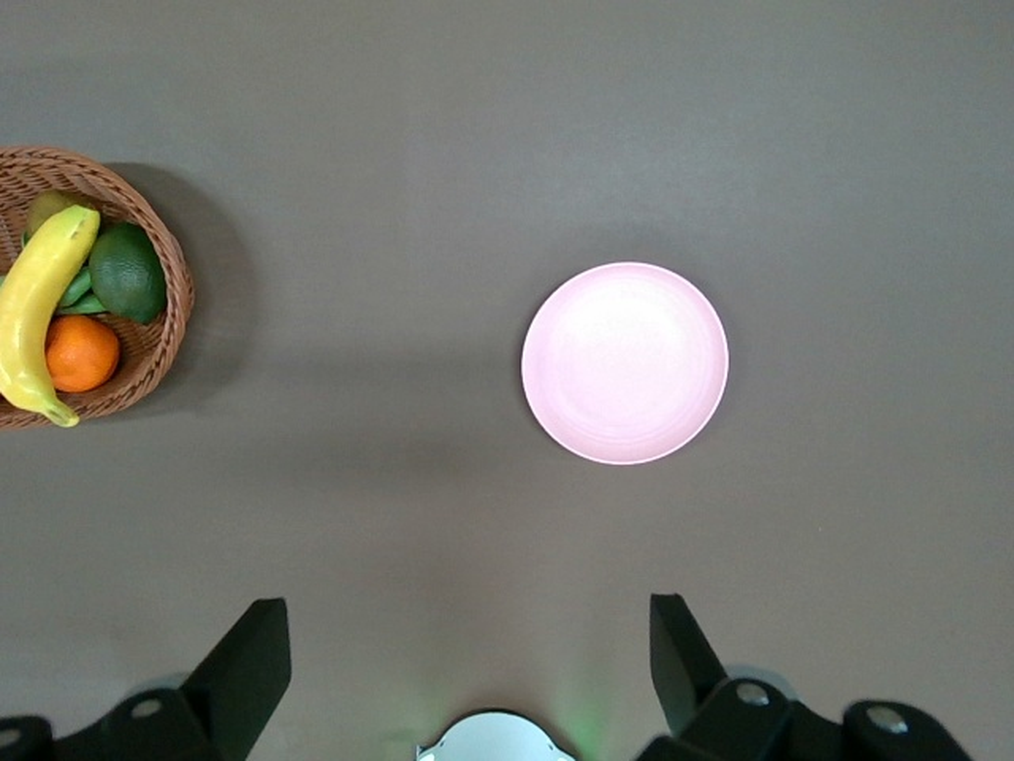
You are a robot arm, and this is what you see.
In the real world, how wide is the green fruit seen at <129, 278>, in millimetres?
63 mm

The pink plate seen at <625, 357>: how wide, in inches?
7.8 in

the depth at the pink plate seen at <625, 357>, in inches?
23.8 in

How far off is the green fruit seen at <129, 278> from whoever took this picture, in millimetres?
539 mm

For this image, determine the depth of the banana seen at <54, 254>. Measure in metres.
0.523 m

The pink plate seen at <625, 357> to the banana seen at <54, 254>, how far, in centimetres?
51.9 cm

